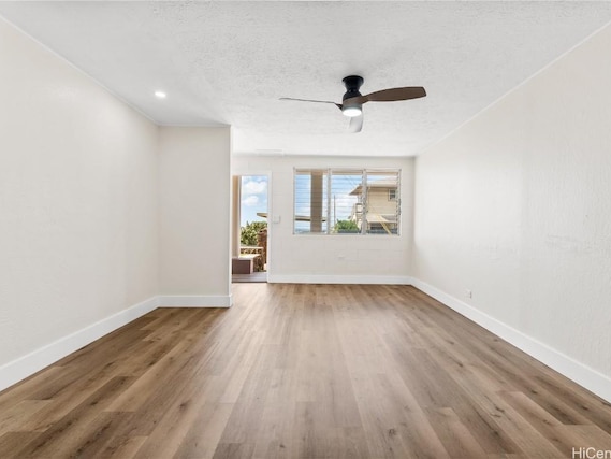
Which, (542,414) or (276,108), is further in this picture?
(276,108)

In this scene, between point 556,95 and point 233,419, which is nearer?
point 233,419

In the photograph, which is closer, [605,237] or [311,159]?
[605,237]

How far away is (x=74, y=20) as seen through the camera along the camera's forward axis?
7.25ft

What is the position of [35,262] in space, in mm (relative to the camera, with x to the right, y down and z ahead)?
(-1998, 247, 2441)

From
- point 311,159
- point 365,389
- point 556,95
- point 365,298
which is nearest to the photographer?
point 365,389

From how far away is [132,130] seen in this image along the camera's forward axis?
376cm

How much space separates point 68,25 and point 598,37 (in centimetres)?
365

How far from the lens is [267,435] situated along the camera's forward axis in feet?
5.38

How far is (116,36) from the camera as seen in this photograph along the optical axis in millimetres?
2366

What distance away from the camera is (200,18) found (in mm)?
2134

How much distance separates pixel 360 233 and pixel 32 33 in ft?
17.4

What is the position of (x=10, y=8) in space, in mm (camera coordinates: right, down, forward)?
(-1875, -1408, 2096)

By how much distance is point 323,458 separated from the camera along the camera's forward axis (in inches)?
57.7

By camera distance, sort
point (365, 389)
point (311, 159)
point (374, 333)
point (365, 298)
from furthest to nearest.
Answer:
point (311, 159)
point (365, 298)
point (374, 333)
point (365, 389)

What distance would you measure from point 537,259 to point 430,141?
2.84 m

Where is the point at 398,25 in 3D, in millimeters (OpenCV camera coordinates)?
(632, -1375, 2122)

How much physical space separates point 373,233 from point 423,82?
12.4 feet

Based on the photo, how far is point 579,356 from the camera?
7.23 feet

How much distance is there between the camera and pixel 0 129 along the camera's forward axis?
7.12 ft

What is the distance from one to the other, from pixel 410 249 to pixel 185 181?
4.33m

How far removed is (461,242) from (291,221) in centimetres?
326

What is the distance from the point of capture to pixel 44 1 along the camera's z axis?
6.66 feet
